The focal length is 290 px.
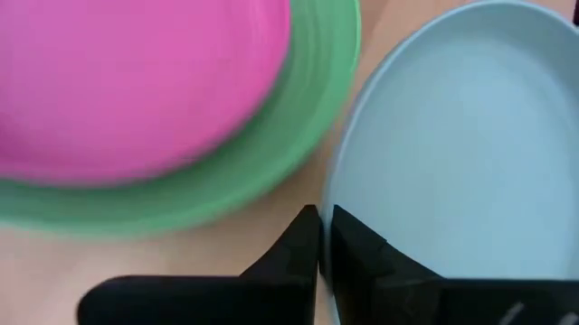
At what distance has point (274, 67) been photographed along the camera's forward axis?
0.16m

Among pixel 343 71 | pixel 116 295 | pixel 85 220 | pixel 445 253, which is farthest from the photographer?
pixel 343 71

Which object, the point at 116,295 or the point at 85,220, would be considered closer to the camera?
the point at 116,295

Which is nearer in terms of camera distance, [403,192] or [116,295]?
[116,295]

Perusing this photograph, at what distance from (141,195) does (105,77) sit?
74 mm

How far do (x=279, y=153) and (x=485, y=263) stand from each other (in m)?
0.12

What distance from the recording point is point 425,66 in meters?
0.12

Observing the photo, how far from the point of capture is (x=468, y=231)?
5.58 inches

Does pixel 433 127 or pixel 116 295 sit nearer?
pixel 116 295

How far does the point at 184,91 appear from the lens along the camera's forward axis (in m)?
0.16

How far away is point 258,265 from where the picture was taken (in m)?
0.06

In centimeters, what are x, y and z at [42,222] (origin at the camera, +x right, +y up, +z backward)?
(-9.6, -2.2, -11.2)

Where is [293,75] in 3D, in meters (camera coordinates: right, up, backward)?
(0.001, 0.053, -0.172)

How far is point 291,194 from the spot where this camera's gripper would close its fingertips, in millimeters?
77

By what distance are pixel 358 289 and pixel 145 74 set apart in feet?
0.51

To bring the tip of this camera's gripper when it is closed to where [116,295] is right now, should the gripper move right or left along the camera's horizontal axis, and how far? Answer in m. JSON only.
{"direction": "left", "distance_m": 0.031}

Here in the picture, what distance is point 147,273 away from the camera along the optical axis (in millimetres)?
157

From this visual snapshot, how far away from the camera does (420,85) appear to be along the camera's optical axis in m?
0.13

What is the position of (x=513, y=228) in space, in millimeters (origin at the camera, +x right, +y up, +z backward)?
(116, -33, -151)

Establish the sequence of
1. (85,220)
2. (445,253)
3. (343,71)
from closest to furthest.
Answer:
(85,220) → (445,253) → (343,71)

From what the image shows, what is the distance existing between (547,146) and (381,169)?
109mm

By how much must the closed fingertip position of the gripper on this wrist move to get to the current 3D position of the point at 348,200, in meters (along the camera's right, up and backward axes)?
(0.012, 0.005, -0.003)

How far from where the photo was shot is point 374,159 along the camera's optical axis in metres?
0.12

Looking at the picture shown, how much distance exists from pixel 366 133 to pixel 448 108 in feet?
0.16

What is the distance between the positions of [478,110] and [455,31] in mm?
40

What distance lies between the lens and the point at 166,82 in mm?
161

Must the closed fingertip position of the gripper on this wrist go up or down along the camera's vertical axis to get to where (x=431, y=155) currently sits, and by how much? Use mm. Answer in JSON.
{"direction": "up", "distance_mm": 23}
